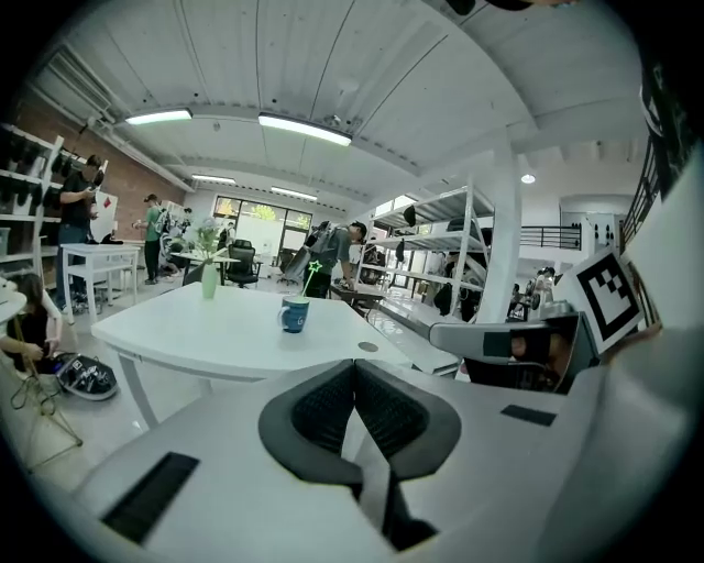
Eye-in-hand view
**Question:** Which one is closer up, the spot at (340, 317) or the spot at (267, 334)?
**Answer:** The spot at (267, 334).

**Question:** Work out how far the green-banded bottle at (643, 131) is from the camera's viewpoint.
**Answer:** Not found.

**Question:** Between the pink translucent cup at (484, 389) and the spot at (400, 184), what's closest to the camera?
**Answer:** Not in the image.

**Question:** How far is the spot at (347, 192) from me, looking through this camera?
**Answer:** 4.78 metres.

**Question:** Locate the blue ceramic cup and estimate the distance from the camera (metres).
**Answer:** (294, 315), 0.47 metres

